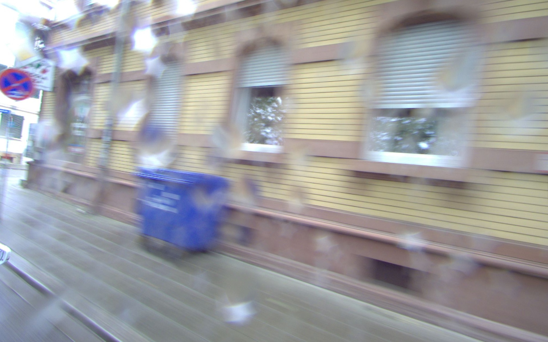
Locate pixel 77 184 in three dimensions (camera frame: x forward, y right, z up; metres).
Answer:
(7.43, -5.23, -0.15)

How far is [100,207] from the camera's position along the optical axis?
6.80m

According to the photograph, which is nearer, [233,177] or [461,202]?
[461,202]

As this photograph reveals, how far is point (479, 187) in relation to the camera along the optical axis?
3156mm

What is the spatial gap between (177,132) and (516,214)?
5.43 meters

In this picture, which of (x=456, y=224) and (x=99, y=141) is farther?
(x=99, y=141)

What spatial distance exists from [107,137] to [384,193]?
6464mm

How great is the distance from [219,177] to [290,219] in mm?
1643

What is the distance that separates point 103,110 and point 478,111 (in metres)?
7.74

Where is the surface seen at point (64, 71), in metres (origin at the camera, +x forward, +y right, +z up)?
(5.66, -4.24, 2.07)

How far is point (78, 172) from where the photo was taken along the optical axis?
7.42 metres

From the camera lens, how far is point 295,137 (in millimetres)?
4365

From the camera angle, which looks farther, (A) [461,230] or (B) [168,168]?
(B) [168,168]

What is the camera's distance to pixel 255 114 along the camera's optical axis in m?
5.49

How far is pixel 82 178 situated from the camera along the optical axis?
7.21 m

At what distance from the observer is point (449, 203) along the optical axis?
10.8 ft

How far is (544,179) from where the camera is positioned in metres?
2.90

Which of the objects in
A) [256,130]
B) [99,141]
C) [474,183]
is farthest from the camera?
[99,141]

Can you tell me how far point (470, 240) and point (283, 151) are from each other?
2640 mm

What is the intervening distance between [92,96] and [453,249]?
8.47 m

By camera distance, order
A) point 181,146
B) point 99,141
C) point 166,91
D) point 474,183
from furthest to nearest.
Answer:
point 99,141 > point 166,91 > point 181,146 > point 474,183

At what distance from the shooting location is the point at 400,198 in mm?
3574

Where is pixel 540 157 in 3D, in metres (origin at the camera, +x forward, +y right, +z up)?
(2.91, 2.74, 0.21)
